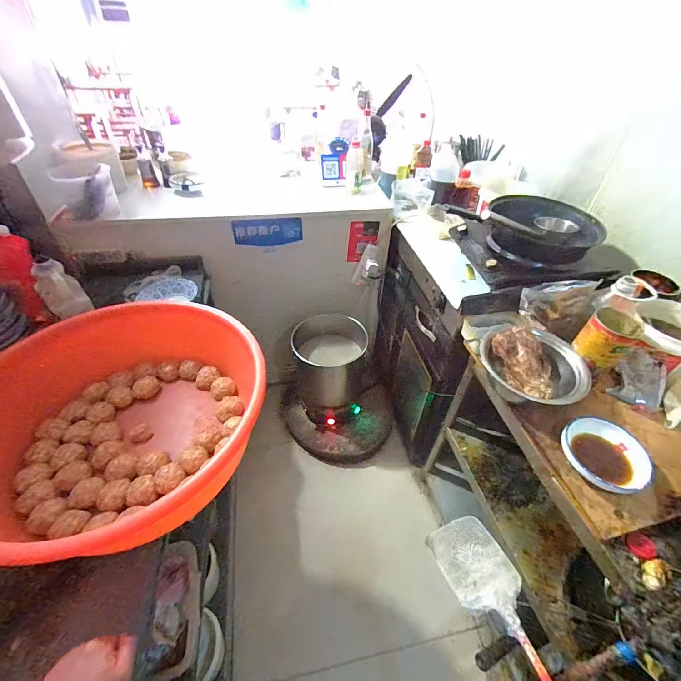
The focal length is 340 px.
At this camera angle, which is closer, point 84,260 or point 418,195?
point 84,260

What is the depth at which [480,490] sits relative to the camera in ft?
3.55

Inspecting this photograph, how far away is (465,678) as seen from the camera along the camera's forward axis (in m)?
1.12

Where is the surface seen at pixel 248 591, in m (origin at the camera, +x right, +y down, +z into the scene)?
(-0.356, 0.969, 1.330)

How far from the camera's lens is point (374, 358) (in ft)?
5.52

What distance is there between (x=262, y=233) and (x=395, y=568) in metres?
1.41

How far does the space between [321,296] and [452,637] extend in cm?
137.1

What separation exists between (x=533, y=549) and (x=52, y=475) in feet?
3.93

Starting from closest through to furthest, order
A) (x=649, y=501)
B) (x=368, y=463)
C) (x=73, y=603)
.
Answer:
1. (x=73, y=603)
2. (x=649, y=501)
3. (x=368, y=463)

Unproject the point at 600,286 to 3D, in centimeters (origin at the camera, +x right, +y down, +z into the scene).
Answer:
(65.6, -13.6, 86.8)

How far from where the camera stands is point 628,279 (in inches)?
32.06

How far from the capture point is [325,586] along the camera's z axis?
1350 mm

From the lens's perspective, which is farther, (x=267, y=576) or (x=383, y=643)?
(x=267, y=576)

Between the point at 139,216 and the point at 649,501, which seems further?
the point at 139,216

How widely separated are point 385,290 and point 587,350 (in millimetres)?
862

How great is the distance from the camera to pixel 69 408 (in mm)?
845

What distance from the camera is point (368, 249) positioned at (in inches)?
57.00

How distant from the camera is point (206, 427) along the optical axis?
82.9 cm

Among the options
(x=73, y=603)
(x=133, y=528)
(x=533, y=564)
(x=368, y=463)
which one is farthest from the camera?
(x=368, y=463)

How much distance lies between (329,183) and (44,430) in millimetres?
1359

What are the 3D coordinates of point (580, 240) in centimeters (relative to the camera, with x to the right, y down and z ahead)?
(70.5, -29.3, 101.2)

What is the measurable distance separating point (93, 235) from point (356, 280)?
987 mm

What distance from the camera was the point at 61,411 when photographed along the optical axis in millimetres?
831
